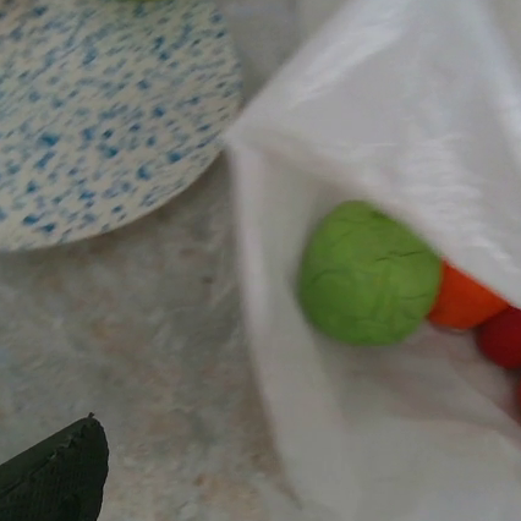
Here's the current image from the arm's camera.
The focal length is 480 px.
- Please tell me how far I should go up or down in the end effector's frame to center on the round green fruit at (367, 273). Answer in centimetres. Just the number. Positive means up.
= -2.0
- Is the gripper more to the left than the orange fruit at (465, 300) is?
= yes
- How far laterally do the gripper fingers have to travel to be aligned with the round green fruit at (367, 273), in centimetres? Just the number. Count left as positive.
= -1.8
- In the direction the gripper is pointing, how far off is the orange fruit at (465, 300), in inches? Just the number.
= 5.8
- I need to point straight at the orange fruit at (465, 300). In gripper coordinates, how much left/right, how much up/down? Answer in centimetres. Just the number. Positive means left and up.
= -7.4, -5.3
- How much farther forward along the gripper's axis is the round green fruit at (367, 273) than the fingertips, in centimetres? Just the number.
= 11.5
